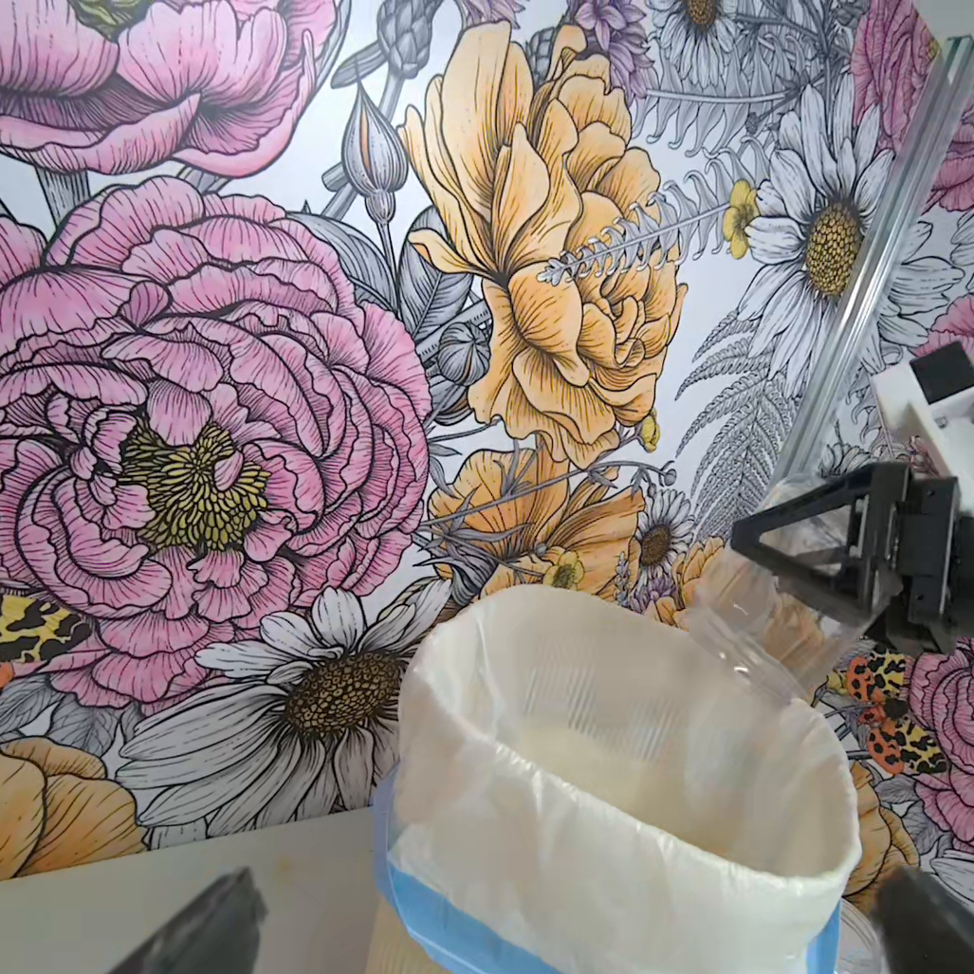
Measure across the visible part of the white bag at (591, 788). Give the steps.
Physical size ≈ 22.3 cm
Endpoints: (406, 679), (831, 929)
Apparent size = √((831 - 406)² + (929 - 679)²) = 493 px
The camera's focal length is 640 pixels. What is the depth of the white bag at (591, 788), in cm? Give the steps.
Distance = focal length · physical size / apparent size = 640 · 22.3 / 493 = 28.9 cm
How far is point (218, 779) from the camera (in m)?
0.55
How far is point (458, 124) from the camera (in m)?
0.48
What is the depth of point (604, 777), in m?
0.53
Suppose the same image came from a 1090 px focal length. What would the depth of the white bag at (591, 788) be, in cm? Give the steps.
Distance = focal length · physical size / apparent size = 1090 · 22.3 / 493 = 49.3 cm
